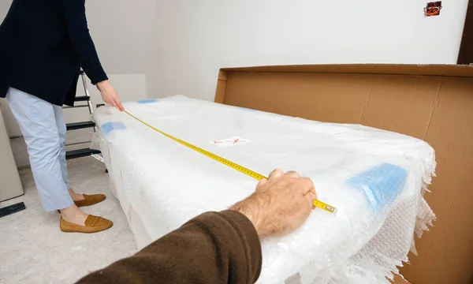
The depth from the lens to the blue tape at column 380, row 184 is 0.712 metres.
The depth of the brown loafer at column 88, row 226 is 1.421 metres.
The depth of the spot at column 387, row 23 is 1.227 metres.
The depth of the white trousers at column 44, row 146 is 1.282 metres.
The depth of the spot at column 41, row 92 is 1.188 metres.
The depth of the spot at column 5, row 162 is 1.746 metres.
